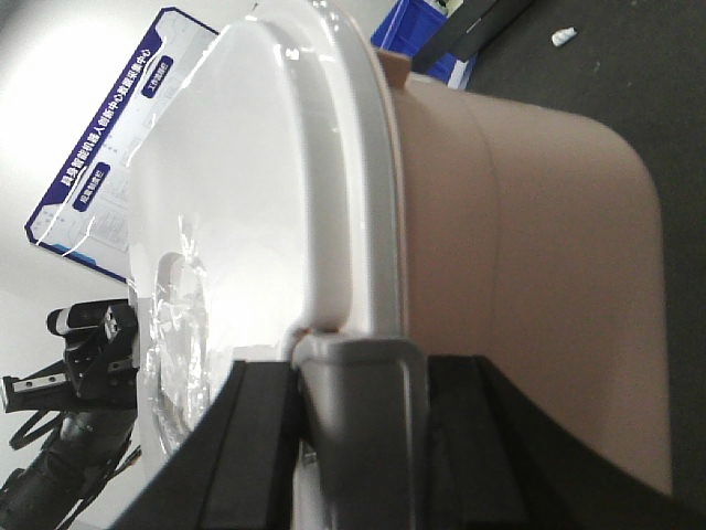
Question: what depth is the spot at <86, 391> at
Answer: about 41.4 cm

Question: I want to know how far the spot at <86, 391> is from the spot at <250, 66>.
Answer: about 36.3 cm

Question: Find which of the spot at <449, 379> and the spot at <228, 205> lies farther from the camera.
Answer: the spot at <228, 205>

Question: Has the spot at <250, 66> got more than 20 cm of space between it and the camera? Yes or no?
Answer: no

Question: What's the depth of the spot at <265, 488> in this frame?
Answer: about 7.4 cm

Question: Hey, which is nearer the camera, the spot at <238, 289> or the spot at <77, 474>?
Answer: the spot at <238, 289>

